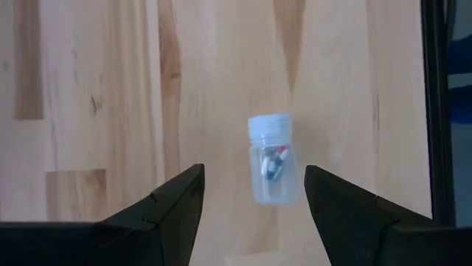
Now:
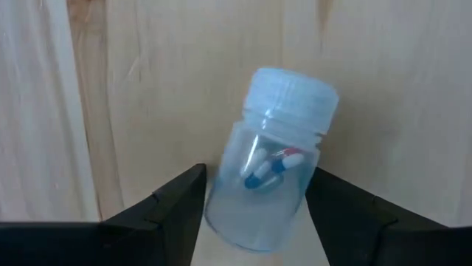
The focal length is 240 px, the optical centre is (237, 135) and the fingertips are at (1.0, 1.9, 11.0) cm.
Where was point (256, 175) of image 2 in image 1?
[270, 170]
